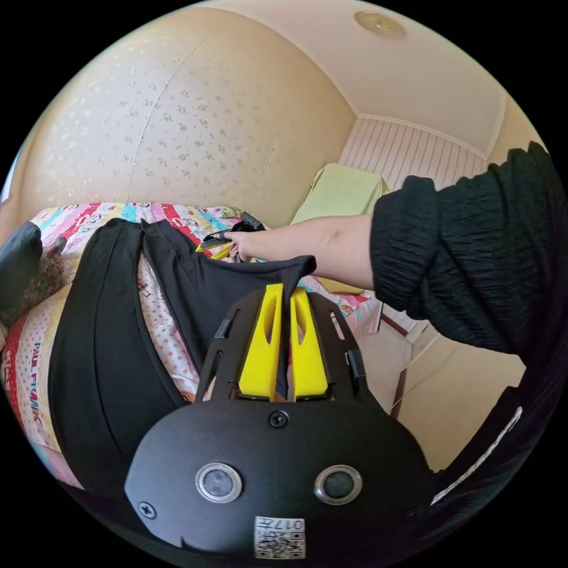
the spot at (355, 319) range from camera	838 mm.
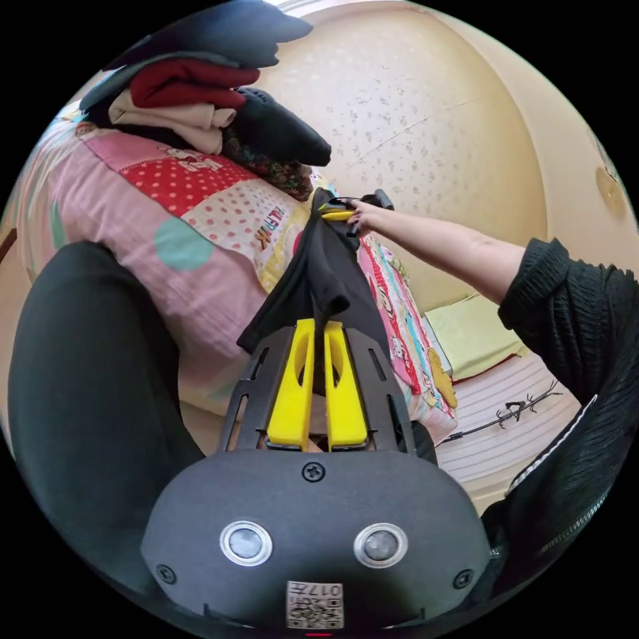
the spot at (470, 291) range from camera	2205 mm.
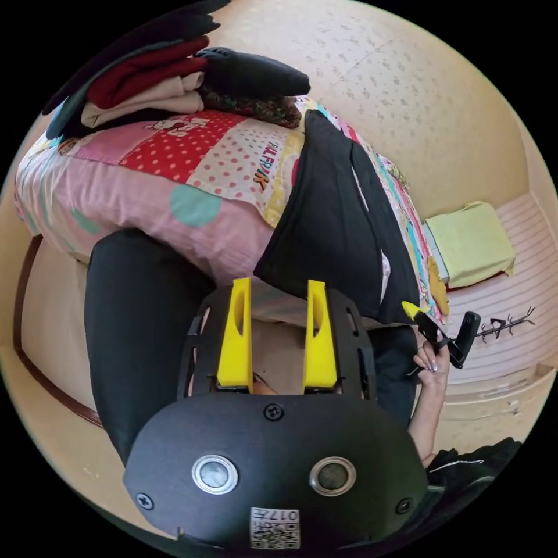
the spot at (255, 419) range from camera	44 mm.
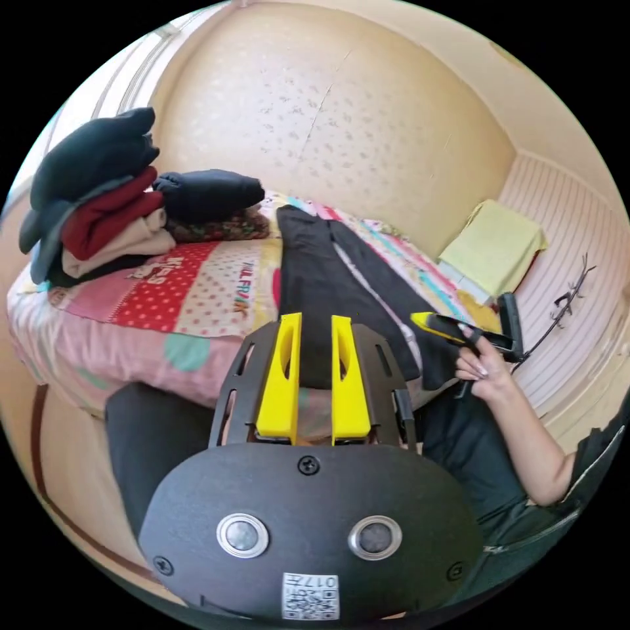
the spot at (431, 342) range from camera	476 mm.
